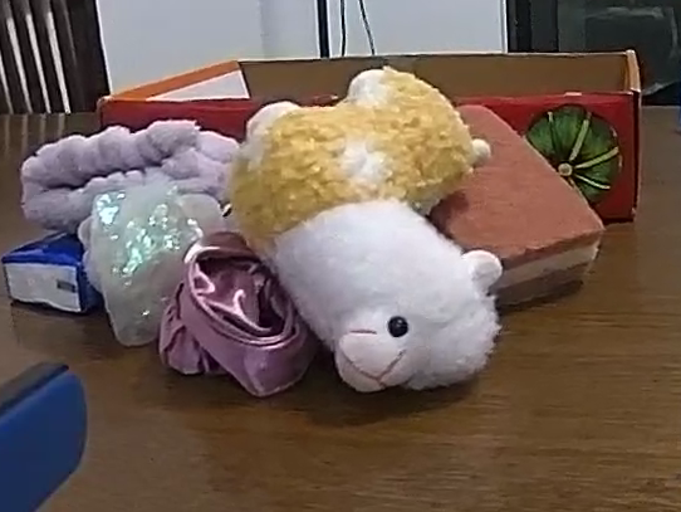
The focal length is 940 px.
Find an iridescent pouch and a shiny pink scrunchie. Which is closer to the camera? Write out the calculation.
Iridescent pouch: at (141, 256), depth ~ 35.8 cm
Shiny pink scrunchie: at (228, 318), depth ~ 32.2 cm
Compare the depths: 32.2 < 35.8
Closer to the camera: shiny pink scrunchie
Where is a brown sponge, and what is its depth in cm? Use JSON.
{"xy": [524, 230], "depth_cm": 39.3}
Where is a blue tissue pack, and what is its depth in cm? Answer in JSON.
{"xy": [45, 268], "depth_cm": 40.9}
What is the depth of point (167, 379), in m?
0.34
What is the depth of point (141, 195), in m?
0.37
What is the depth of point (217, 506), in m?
0.25
